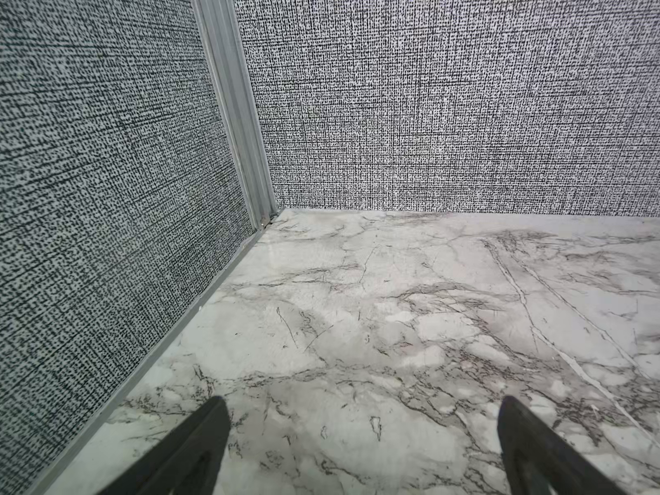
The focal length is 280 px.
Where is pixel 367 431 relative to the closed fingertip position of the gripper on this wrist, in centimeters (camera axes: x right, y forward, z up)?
(1.7, 9.1, -6.5)

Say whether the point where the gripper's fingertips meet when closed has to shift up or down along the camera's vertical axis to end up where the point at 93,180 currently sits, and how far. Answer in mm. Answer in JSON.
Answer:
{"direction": "up", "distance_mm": 113}

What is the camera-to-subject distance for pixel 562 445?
0.218ft

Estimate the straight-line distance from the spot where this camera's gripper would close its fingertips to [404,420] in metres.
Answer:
0.120

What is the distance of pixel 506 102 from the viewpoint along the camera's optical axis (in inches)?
15.49

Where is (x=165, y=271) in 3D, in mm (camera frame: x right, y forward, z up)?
(-202, 365, -29)

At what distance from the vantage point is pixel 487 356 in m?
0.223

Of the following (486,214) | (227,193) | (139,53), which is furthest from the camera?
(227,193)

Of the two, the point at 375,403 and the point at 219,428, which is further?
the point at 375,403

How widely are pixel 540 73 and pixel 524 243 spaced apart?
0.228 meters

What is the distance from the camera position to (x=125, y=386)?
0.305 metres

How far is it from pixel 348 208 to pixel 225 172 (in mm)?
216

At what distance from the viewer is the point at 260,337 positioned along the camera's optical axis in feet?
0.856

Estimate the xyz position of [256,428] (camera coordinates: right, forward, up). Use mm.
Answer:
(-50, 197, -118)

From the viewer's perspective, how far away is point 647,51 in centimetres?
32.8

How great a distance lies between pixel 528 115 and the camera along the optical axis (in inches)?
15.52

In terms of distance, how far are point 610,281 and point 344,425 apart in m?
0.326

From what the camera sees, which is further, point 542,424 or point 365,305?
point 365,305

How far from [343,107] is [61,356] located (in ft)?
1.433

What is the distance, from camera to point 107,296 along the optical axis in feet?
0.988

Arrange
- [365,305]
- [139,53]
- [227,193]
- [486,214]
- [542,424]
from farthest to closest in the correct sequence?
[227,193], [486,214], [139,53], [365,305], [542,424]

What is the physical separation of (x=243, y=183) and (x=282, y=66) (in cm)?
19.1

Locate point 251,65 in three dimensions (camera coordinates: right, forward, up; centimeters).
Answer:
(-12.1, 45.3, 26.8)

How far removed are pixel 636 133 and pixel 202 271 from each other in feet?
2.179

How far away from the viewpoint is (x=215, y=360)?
24.7 centimetres

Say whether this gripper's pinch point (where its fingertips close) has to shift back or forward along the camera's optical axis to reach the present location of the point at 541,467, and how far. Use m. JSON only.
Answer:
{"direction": "back", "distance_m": 0.029}

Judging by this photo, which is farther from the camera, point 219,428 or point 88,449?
point 88,449
